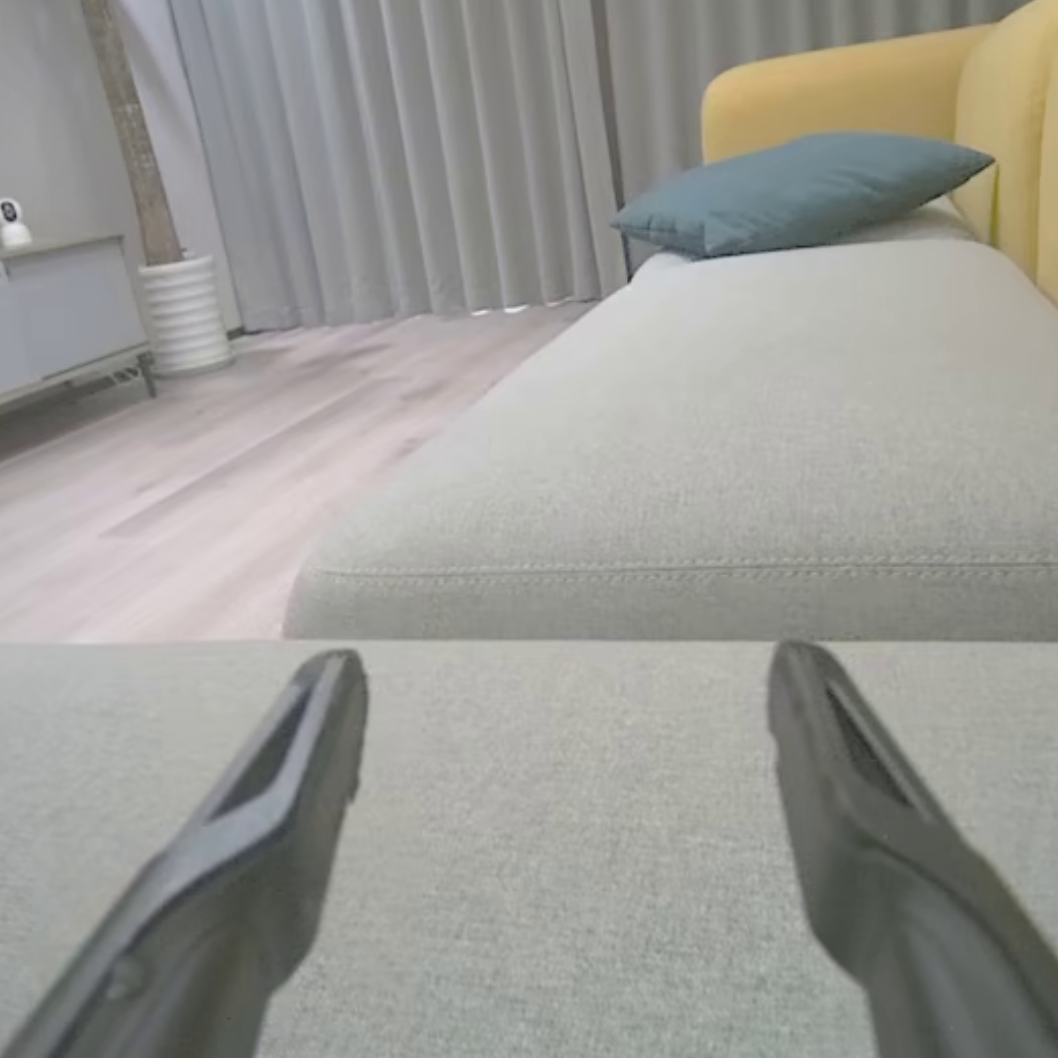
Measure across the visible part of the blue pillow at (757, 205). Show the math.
True span ≈ 52.6 cm
Endpoints: (641, 239), (963, 146)
Span in pixels = √((963 - 641)² + (239 - 146)²) = 335 px
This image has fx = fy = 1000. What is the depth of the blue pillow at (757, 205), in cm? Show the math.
Depth = focal length × true span / span in pixels = 1000 × 52.6 / 335 = 157.0 cm
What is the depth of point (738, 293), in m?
1.133
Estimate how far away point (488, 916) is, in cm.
23.5
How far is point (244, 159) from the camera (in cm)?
387.8
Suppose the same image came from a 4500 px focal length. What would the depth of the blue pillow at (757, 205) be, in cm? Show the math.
Depth = focal length × true span / span in pixels = 4500 × 52.6 / 335 = 706.6 cm
